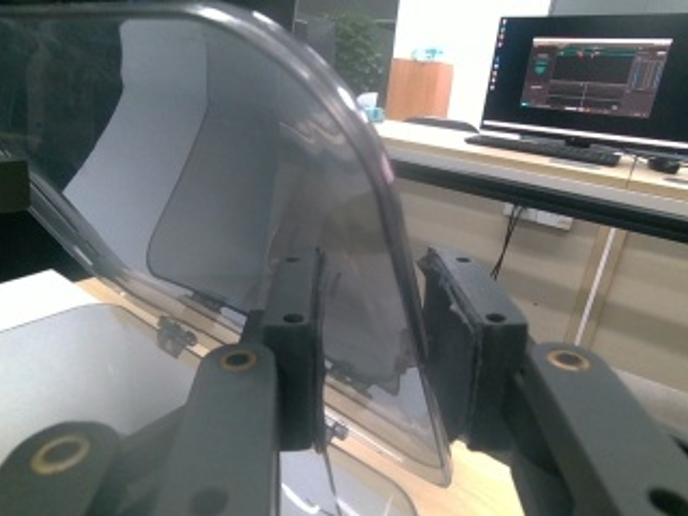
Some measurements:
[request] I'd like the distance from the camera to point (575, 136). Measure in cm. Just the number.
[reply] 147
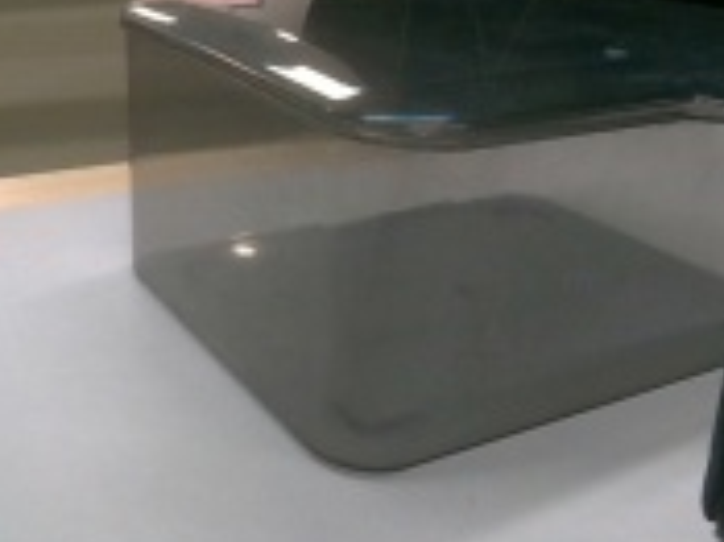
[request] I'd like the distance from the camera to point (217, 266). Measure in cm. Just the number.
[reply] 28
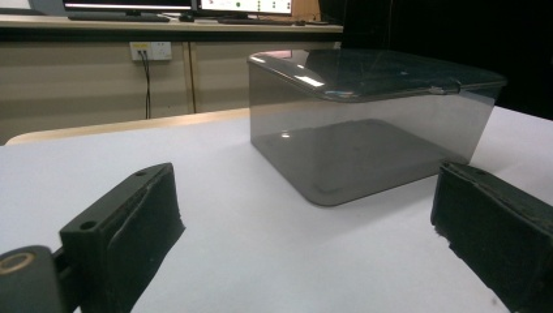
[request] I'd like the distance from the camera to point (204, 288). Measure in cm. Just the number.
[reply] 17
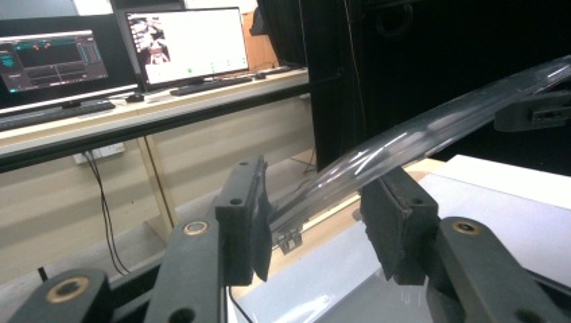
[request] I'd like the distance from the camera to point (322, 86). Measure in cm. Just the number.
[reply] 133
